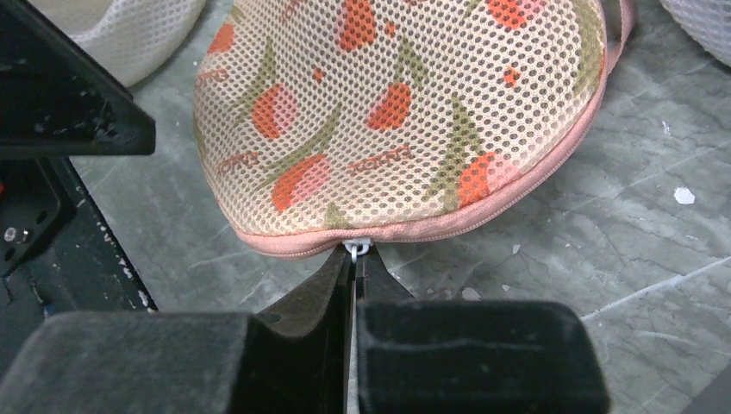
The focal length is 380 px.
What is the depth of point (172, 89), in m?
0.26
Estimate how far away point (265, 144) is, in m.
0.16
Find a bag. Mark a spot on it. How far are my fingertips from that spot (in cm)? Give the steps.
Where the fingertips would meet: at (357, 252), depth ≈ 14.9 cm
Bag: at (391, 112), depth ≈ 13.9 cm
Forward = object depth - fingertip depth = 13.9 - 14.9 = -1.0 cm
Right of the fingertips ≈ 1.3 cm
Down from the fingertips ≈ -5.3 cm
Distance = √(forward² + right² + down²) = √((-1.0)² + 1.3² + (-5.3)²) = 5.5 cm
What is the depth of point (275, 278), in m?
0.20
